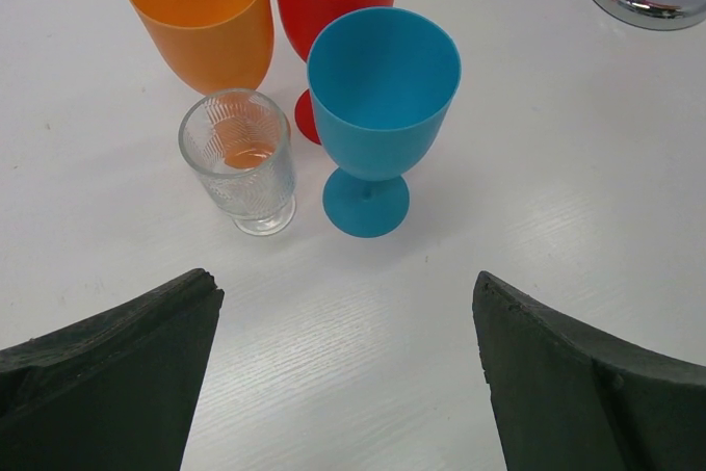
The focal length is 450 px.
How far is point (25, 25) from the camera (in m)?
0.459
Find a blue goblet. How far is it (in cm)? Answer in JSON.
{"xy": [383, 55], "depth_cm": 27.9}
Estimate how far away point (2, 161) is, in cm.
39.8
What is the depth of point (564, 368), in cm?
8.0
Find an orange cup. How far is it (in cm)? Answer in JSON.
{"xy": [203, 8], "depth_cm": 30.6}
